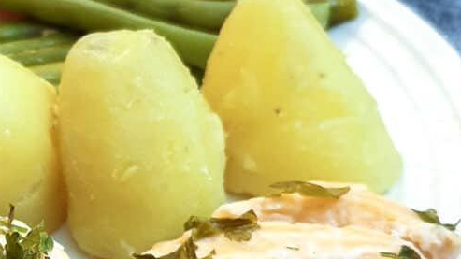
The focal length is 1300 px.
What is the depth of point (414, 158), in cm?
31.8
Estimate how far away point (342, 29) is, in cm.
36.1
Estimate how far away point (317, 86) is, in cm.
30.6
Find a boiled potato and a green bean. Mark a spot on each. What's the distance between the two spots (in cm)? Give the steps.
Boiled potato: at (135, 144), depth ≈ 29.4 cm
Green bean: at (87, 14), depth ≈ 36.0 cm
Offset across the image ≈ 3.8 cm
Depth offset = 36.0 − 29.4 = 6.6 cm
Total distance = √(offset across the image² + depth offset²) = √(3.8² + 6.6²) = 7.6 cm
